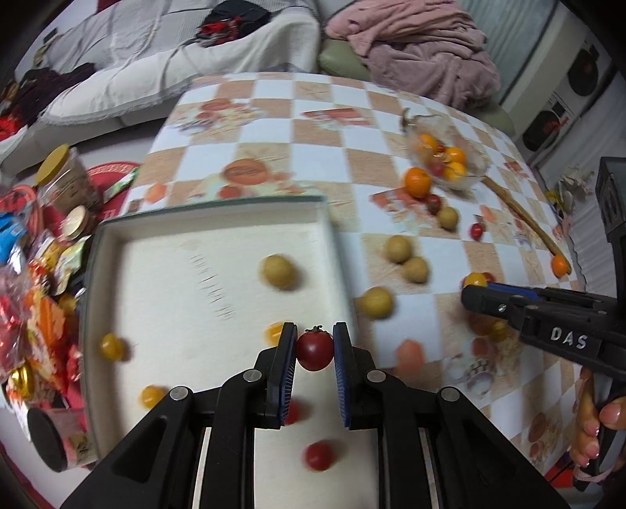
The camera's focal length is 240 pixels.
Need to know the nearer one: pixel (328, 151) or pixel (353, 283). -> Pixel (353, 283) is the nearer one.
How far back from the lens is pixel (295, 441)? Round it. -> Depth: 14 centimetres.
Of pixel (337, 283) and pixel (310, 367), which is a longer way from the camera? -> Pixel (337, 283) lies farther out.
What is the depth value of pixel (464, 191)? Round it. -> I'd estimate 29 centimetres.
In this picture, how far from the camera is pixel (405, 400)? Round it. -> It's about 6 centimetres away.
